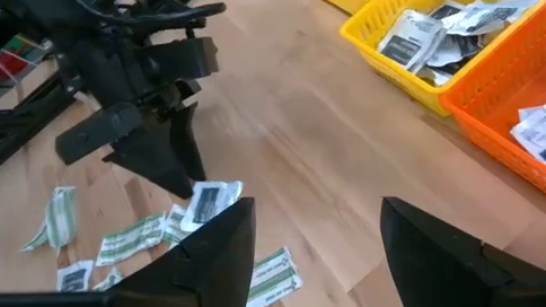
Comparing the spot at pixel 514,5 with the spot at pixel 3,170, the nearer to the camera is the spot at pixel 514,5.
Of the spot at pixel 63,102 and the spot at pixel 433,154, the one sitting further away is the spot at pixel 63,102.
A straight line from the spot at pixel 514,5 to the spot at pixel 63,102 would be 22.7 in long.
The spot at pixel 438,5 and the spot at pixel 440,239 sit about 12.9 in from each other.
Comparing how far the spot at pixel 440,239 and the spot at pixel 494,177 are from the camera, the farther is the spot at pixel 494,177.
